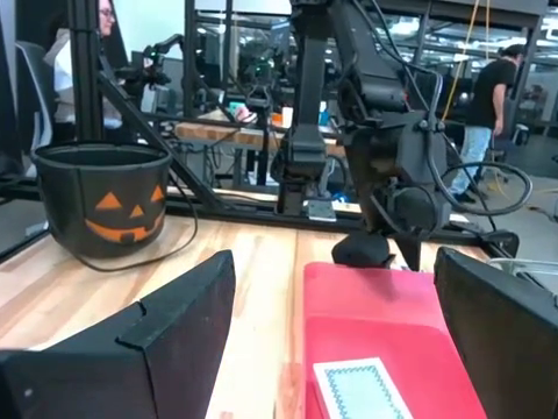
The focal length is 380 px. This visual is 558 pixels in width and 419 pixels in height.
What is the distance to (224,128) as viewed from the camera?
171.4cm

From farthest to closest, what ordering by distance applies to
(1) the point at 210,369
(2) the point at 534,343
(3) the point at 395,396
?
1. (3) the point at 395,396
2. (1) the point at 210,369
3. (2) the point at 534,343

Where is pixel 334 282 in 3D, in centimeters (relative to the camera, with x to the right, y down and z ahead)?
(6.4, 8.4, 43.4)

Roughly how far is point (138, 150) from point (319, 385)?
45.4 cm

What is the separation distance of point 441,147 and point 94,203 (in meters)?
0.41

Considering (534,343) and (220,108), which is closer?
(534,343)

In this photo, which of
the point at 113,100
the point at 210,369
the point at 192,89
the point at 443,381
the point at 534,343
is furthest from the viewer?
the point at 192,89

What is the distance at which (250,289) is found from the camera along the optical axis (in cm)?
49.4

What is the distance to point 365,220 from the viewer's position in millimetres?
469

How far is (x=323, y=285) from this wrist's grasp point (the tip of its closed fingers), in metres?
0.34

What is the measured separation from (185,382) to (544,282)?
0.44 meters

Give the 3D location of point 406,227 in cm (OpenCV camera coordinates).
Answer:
(14.7, 2.1, 42.8)

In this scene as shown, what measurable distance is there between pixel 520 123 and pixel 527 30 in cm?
110.3

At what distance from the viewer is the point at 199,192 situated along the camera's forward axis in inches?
27.47

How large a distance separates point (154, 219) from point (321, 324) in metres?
0.28

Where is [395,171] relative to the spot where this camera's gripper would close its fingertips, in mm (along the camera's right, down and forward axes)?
(103, -57, 276)

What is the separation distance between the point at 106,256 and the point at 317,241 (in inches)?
12.74

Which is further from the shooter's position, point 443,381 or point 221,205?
point 221,205

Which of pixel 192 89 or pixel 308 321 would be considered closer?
pixel 308 321

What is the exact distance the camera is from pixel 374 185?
1.443ft

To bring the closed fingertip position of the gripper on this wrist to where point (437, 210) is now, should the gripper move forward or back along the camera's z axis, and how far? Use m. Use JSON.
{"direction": "forward", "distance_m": 0.285}

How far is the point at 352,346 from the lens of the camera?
0.40 m

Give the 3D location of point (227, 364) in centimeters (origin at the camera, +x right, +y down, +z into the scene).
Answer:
(-4.9, 14.8, 36.5)

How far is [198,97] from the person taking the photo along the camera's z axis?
187.4cm

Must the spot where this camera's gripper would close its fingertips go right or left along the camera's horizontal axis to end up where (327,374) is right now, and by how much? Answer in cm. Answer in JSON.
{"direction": "right", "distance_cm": 2.4}

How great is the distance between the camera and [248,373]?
357 millimetres

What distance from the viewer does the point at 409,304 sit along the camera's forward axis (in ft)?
1.44
